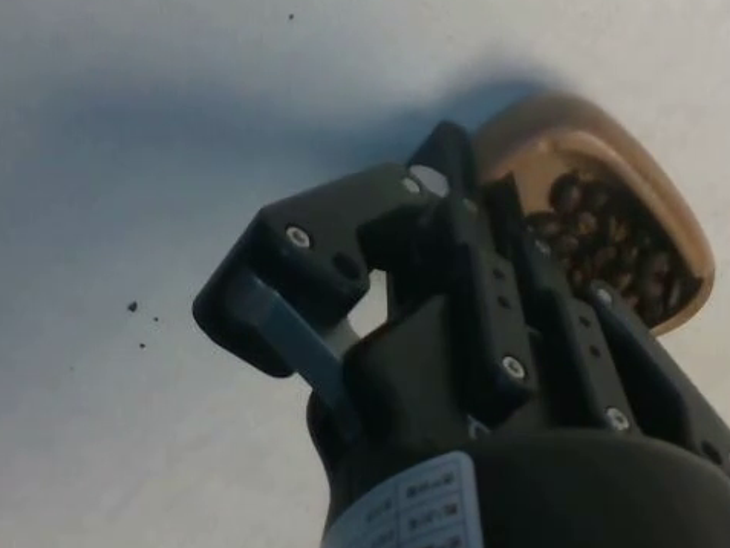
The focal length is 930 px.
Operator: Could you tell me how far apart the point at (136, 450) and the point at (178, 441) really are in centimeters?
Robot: approximately 1.6 centimetres
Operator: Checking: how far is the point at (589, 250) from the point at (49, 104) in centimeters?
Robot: approximately 16.2 centimetres
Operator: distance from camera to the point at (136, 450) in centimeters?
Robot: approximately 33.7 centimetres
